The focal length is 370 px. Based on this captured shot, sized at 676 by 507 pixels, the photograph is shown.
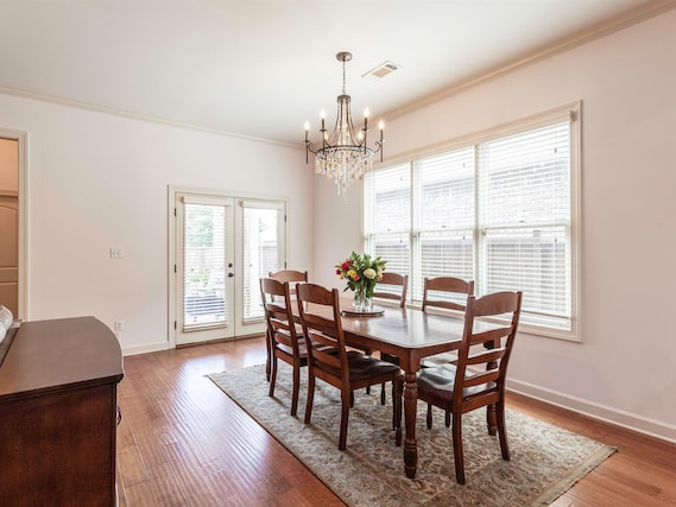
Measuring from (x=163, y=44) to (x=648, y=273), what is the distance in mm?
3843

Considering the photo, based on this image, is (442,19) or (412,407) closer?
(412,407)

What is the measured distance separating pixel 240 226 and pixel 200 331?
1.48m

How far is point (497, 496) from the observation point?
6.06 ft

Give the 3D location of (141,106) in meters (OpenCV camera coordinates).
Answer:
(-2.15, -1.61, 3.99)

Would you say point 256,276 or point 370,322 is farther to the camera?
point 256,276

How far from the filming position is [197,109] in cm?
414

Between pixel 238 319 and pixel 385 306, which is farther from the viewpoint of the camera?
pixel 238 319

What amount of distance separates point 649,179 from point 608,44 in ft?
3.35

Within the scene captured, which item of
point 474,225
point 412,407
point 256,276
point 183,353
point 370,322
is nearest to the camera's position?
point 412,407

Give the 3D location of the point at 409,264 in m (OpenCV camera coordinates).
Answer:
(0.80, 0.12, 4.27)

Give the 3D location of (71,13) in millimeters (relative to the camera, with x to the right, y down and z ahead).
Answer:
(-1791, -1613, 2435)

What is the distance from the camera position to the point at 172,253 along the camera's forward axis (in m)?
4.47

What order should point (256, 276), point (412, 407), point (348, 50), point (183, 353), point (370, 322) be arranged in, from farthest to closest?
point (256, 276) > point (183, 353) > point (348, 50) > point (370, 322) > point (412, 407)

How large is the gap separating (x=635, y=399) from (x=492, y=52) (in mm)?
2758

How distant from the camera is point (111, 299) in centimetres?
406

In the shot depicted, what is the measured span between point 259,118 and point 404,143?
174 cm

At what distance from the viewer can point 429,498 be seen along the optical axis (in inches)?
71.9

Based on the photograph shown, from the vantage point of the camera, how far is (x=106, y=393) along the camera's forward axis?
47.9 inches

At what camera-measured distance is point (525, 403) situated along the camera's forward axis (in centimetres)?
303

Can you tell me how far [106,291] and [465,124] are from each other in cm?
415

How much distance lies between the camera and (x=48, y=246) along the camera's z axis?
3687 millimetres

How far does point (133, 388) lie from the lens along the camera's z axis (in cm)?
319
